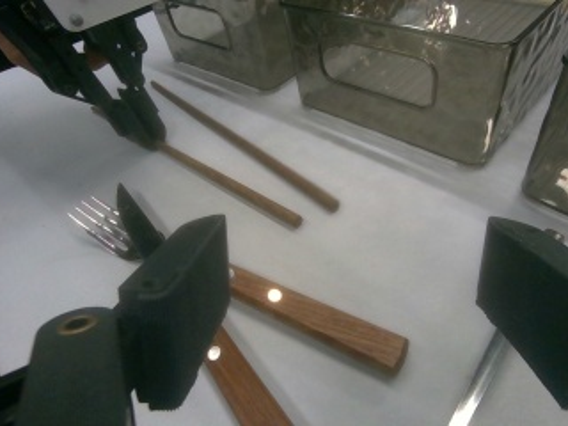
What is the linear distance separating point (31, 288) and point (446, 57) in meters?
0.255

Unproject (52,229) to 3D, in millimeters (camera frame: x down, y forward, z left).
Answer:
(11, 257, 146)

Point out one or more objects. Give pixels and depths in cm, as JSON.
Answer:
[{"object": "knife", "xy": [134, 220], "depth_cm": 23.3}, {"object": "fork", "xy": [94, 220], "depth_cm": 25.4}]

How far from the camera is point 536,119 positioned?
0.241 metres

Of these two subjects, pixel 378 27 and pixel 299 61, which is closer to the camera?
pixel 378 27

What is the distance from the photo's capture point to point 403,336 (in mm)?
164

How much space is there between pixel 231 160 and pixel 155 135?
67 mm

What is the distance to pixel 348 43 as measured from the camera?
229mm

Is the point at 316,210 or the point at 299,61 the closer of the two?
the point at 316,210

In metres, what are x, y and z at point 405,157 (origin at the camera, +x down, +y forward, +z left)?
(-0.036, 0.242, -0.078)

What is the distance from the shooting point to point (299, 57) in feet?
0.885

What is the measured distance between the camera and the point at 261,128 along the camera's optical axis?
0.293 meters

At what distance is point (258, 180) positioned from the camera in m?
0.254

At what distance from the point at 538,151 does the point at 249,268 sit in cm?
15.7

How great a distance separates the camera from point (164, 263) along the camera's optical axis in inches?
2.86

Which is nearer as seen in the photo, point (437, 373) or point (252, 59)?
point (437, 373)

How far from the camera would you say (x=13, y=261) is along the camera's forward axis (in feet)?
0.799

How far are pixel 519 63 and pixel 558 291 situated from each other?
0.161 meters
